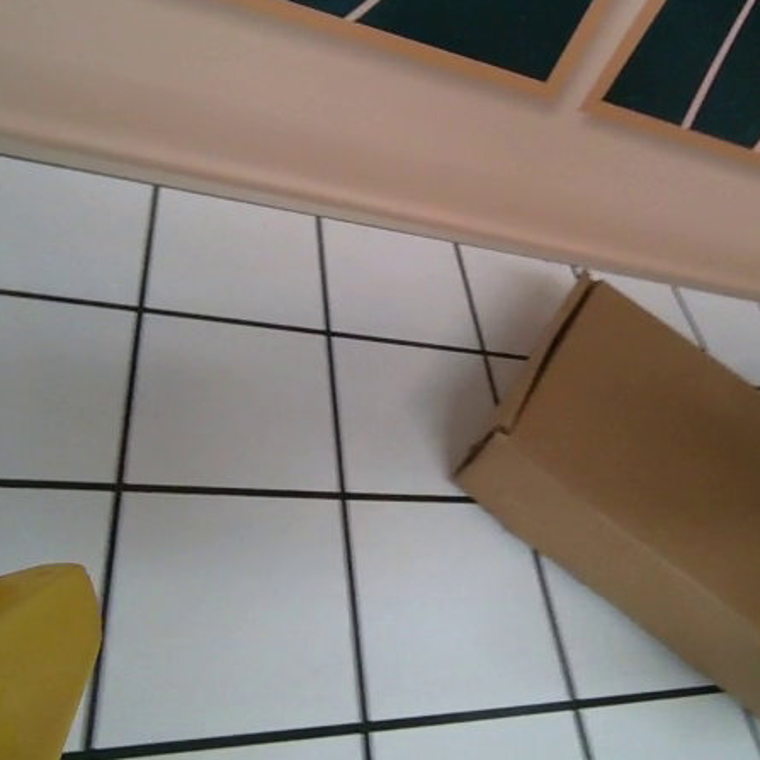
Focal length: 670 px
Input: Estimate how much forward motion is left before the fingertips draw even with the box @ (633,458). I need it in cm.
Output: 20.9
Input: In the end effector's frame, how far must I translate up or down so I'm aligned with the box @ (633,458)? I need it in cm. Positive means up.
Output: -12.2
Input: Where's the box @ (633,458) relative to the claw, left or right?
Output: right
